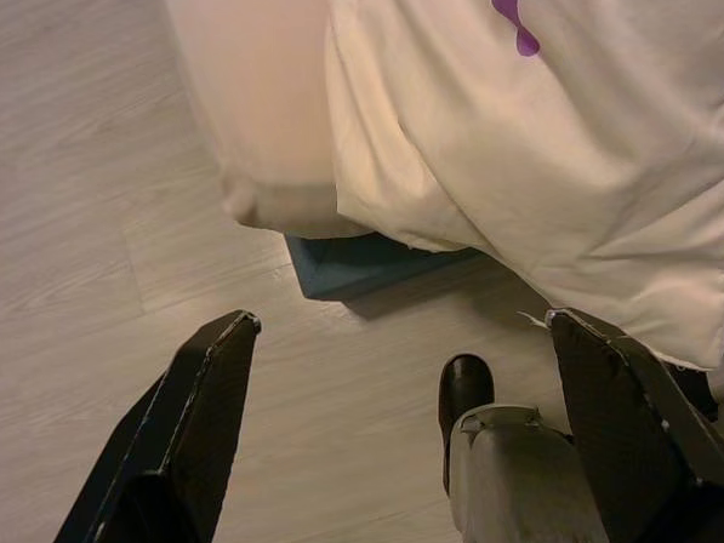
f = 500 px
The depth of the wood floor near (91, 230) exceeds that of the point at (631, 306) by 62.7 cm.
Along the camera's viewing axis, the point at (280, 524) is 71.6 cm out.
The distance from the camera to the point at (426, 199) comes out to 23.7 cm.
